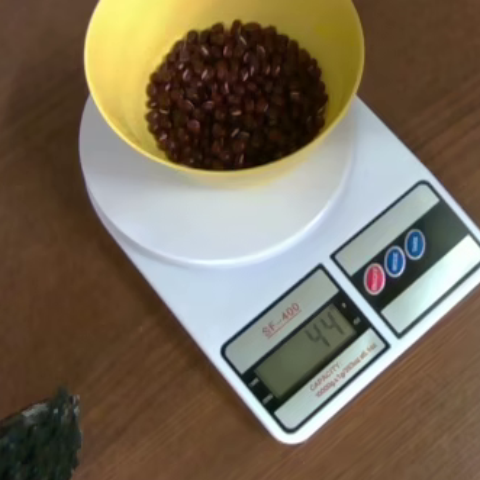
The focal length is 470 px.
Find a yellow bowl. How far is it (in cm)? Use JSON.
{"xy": [135, 26], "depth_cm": 21.9}
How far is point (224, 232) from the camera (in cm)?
23.4
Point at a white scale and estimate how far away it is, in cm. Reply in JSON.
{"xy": [306, 269], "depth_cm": 24.3}
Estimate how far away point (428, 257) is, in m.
0.249
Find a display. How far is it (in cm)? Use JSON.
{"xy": [312, 345], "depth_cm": 23.8}
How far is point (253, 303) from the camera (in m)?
0.238
